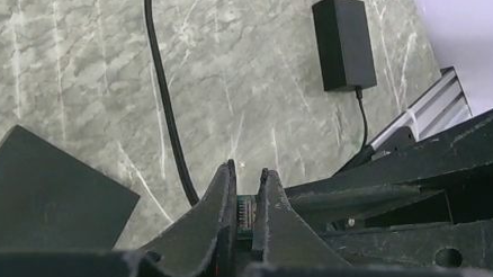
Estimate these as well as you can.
To sit at the horizontal centre of the frame, the power adapter near x=339, y=16 should move left.
The way the power adapter near x=339, y=16 must go, vertically in the frame, to land at the plain black slab near x=34, y=198 is down.
Horizontal move in the image needed to bring the plain black slab near x=34, y=198 to the power adapter near x=339, y=16: right.
the plain black slab near x=34, y=198 is the destination; in depth from the camera, the power adapter near x=339, y=16 goes closer
